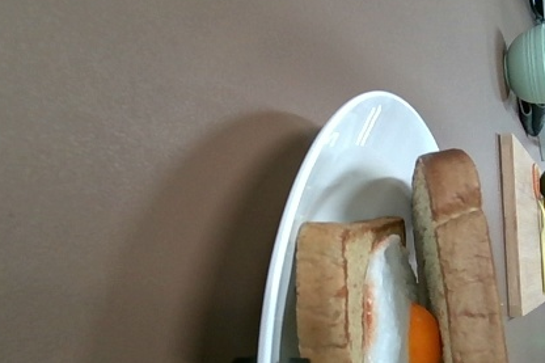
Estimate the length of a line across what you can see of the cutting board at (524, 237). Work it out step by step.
Physical size: about 23.9 cm
Endpoints: (518, 141), (529, 311)
Size in the image = sqrt((529 - 518)^2 + (311 - 141)^2) = 170 px
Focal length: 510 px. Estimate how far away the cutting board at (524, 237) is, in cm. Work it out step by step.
Distance = focal length * physical size / size in the image = 510 * 23.9 / 170 = 71.7 cm
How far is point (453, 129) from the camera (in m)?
0.47
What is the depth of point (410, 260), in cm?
26.5
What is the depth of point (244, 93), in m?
0.19
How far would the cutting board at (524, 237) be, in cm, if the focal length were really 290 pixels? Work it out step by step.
Distance = focal length * physical size / size in the image = 290 * 23.9 / 170 = 40.8 cm
